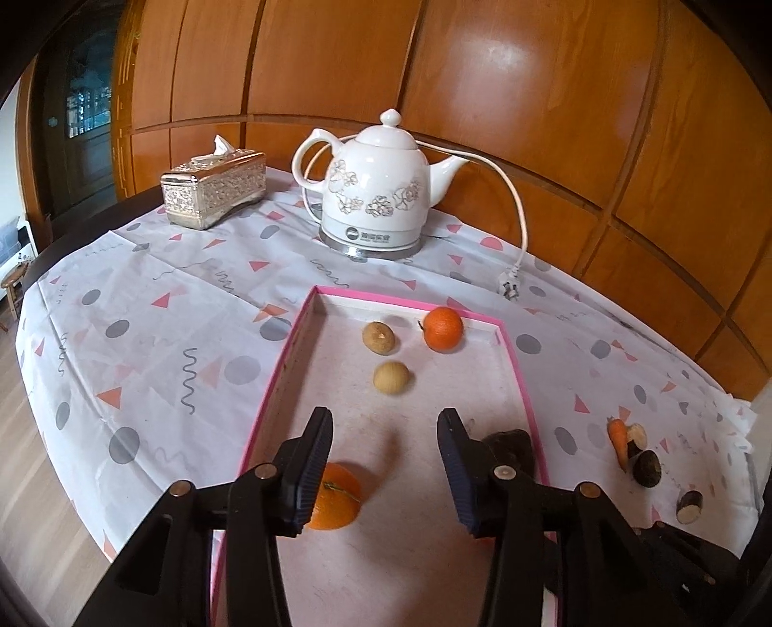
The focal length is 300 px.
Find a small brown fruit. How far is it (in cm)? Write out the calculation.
Location: (376, 336)
Edge pixels: (366, 325), (391, 350)
Size in pixels = sqrt((391 - 366)**2 + (350 - 325)**2) = 35 px
Real size ~ 2.9 cm
Distance = focal length * real size / size in pixels = 300 * 2.9 / 35 = 24.9 cm
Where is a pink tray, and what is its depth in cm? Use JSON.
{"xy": [406, 565], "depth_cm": 13.3}
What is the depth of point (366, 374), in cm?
23.4
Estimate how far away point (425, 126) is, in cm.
39.3
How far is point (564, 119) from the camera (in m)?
0.291
